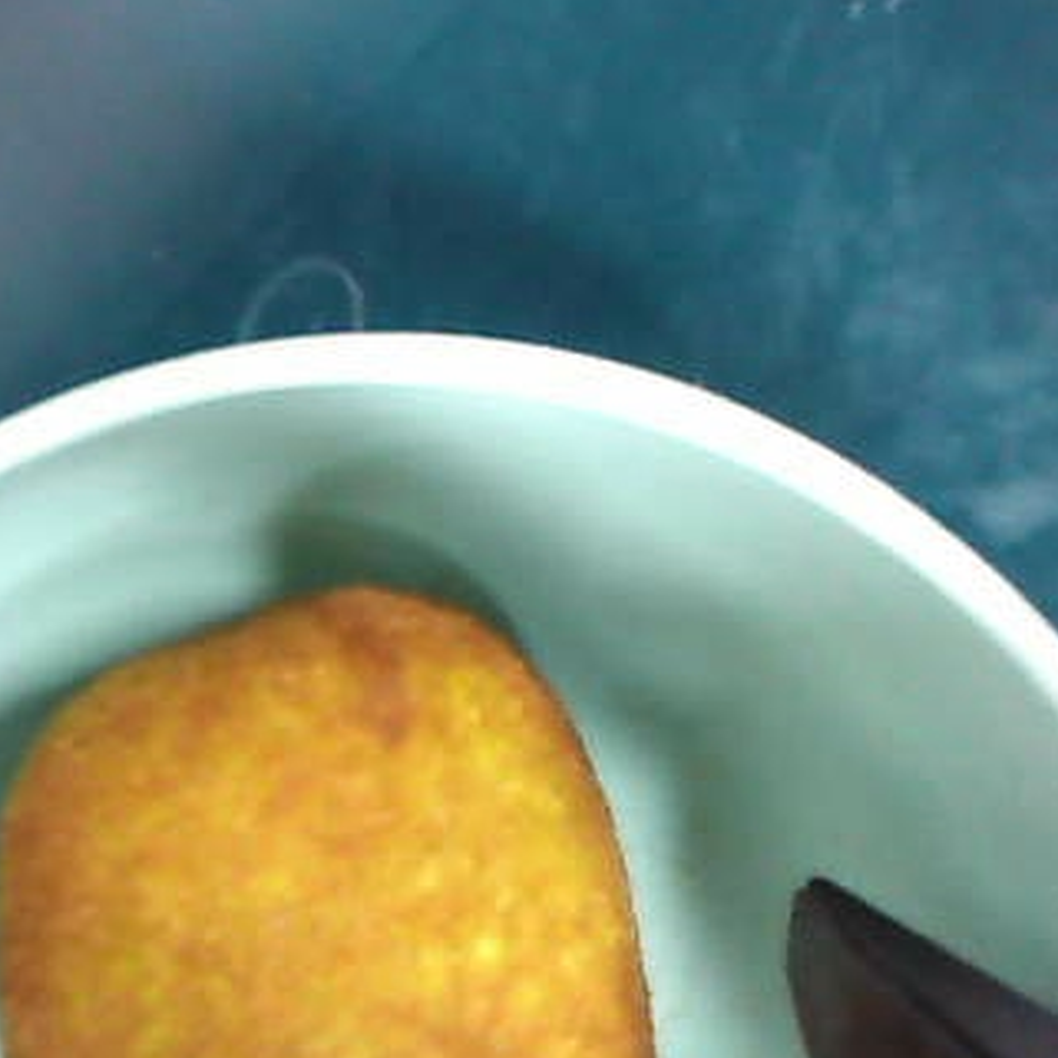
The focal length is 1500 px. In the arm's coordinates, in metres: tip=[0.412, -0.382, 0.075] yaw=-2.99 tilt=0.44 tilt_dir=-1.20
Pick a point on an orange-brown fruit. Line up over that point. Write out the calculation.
Orange-brown fruit: at (332, 980)
Where the gripper would land: (321, 931)
Gap right in the image ≈ 0.002 m
Gap up in the image ≈ -0.002 m
Image right, in the arm's axes = (cos(yaw), sin(yaw)) = (cos(-2.99), sin(-2.99)) = (-0.989, -0.151)
Image up, in the arm's axes = (-sin(yaw), cos(yaw)) = (0.151, -0.989)
Move = gap right × image right + gap up × image up = 0.002 × (-0.989, -0.151) + (-0.002) × (0.151, -0.989) = (-0.002, 0.002) m
Goal = tip + move = (0.412, -0.382) + (-0.002, 0.002) = (0.410, -0.380) m
Length of the move = √((-0.002)² + 0.002²) = 0.003 m
Lined up to begin with (within 0.02 m)? 0.003 < 0.02, so yes
